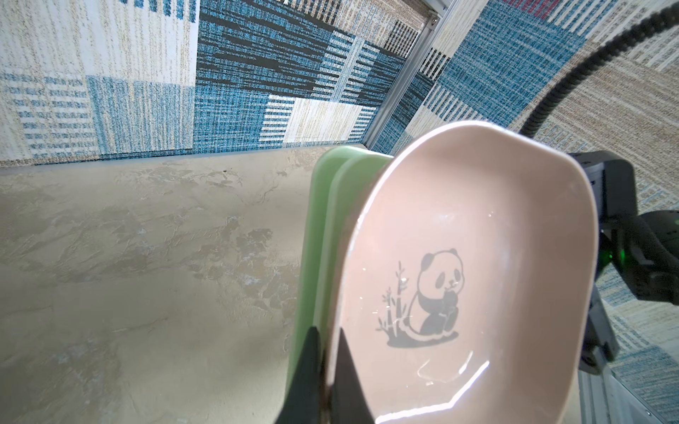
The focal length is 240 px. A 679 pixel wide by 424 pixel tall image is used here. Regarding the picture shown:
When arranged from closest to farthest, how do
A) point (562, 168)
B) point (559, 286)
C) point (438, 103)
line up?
point (562, 168) → point (559, 286) → point (438, 103)

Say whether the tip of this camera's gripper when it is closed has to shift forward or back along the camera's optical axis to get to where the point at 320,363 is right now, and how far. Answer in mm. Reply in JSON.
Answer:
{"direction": "back", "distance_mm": 20}

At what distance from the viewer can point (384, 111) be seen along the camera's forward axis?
759 mm

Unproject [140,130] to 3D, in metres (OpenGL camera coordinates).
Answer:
(-0.298, 0.111, -0.378)

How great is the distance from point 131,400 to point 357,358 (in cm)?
21.3

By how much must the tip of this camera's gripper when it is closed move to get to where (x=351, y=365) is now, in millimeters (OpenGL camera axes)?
(7, 4, 21)

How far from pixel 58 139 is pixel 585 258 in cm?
55.3

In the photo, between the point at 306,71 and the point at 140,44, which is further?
the point at 306,71

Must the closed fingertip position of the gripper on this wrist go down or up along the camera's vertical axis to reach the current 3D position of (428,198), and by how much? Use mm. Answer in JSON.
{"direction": "up", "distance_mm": 54}

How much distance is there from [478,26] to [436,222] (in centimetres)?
67.0

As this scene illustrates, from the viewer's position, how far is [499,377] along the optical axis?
15.2 cm

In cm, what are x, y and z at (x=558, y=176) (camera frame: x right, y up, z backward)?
(11.6, 1.4, -11.9)

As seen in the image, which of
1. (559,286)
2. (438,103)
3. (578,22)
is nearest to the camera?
(559,286)

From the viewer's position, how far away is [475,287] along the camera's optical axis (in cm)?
14.8

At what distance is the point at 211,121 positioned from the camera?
0.441 m

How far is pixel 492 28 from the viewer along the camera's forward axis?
0.548 meters

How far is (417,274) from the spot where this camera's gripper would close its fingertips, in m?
0.062

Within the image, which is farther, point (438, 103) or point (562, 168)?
point (438, 103)

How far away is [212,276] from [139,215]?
12.3 centimetres

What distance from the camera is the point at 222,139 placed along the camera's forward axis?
47.9 centimetres

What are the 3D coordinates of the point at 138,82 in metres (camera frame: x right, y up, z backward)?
(-0.270, 0.163, -0.338)

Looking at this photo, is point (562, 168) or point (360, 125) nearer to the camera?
point (562, 168)

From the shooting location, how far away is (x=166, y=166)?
381mm

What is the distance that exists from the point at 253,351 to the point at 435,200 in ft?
0.811

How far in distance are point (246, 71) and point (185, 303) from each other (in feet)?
1.185

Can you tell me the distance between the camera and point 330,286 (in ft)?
0.272

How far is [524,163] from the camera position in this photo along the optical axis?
0.378ft
